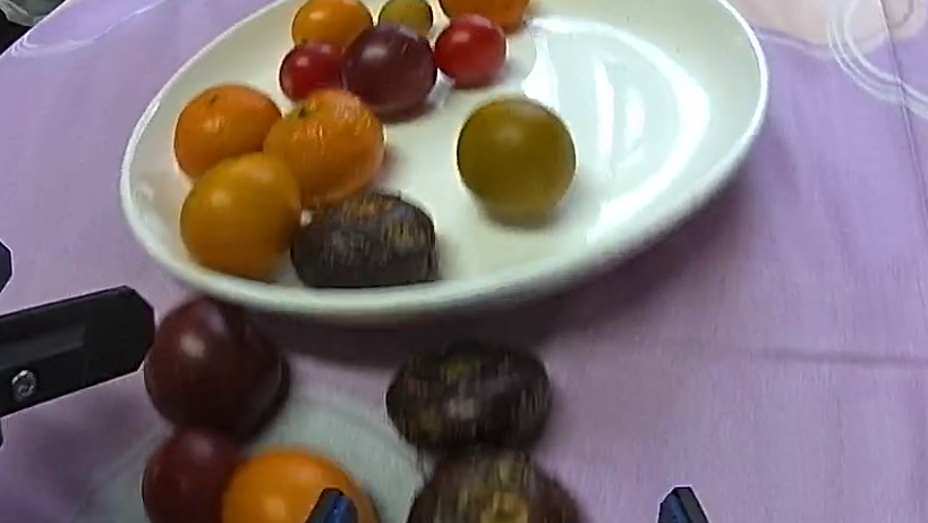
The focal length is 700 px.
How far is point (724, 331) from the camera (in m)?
0.202
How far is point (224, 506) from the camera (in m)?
0.159
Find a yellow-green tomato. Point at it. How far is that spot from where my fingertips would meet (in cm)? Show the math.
Where the fingertips would meet: pixel (516, 520), depth ≈ 12.9 cm
Yellow-green tomato: pixel (516, 158), depth ≈ 21.2 cm
Ahead = object depth − fingertip depth = 21.2 − 12.9 = 8.3 cm
Right of the fingertips ≈ 0.1 cm
Down from the fingertips ≈ -8.9 cm
Straight-line distance = √(ahead² + right² + down²) = √(8.3² + 0.1² + (-8.9)²) = 12.2 cm
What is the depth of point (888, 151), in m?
0.241
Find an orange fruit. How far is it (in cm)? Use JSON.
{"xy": [288, 505], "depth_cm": 15.3}
